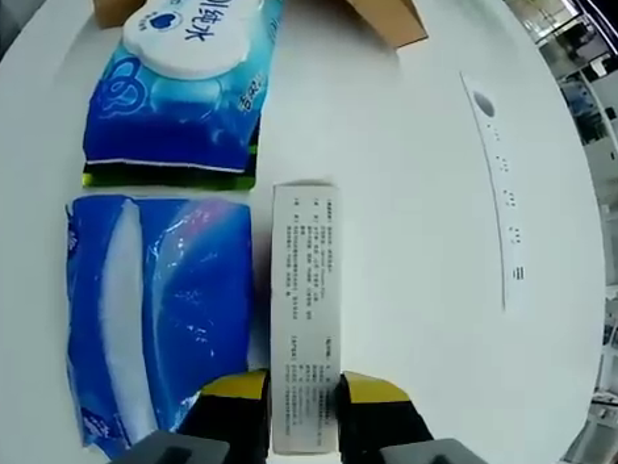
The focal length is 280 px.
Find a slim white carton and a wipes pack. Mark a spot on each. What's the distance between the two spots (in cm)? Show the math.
Slim white carton: at (304, 325), depth ~ 10.2 cm
Wipes pack: at (188, 75), depth ~ 10.2 cm
Offset across the image ~ 12.0 cm
Depth offset = 10.2 - 10.2 = 0.0 cm
Total distance = sqrt(offset across the image**2 + depth offset**2) = sqrt(12.0**2 + 0.0**2) = 12.0 cm
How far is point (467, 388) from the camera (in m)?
0.202
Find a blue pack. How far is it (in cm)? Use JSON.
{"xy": [155, 312], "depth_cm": 9.1}
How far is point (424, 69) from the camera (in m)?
0.243
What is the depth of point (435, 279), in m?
0.203
